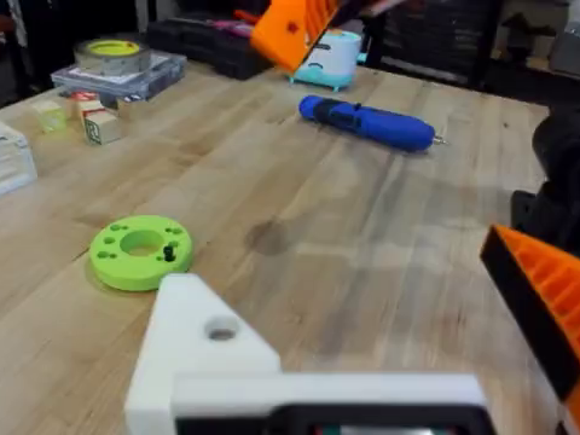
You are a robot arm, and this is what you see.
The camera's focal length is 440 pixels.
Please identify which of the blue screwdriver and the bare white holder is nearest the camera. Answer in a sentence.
The bare white holder is the nearer one.
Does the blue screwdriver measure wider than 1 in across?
Yes.
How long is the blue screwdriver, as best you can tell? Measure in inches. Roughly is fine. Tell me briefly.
8 in end to end.
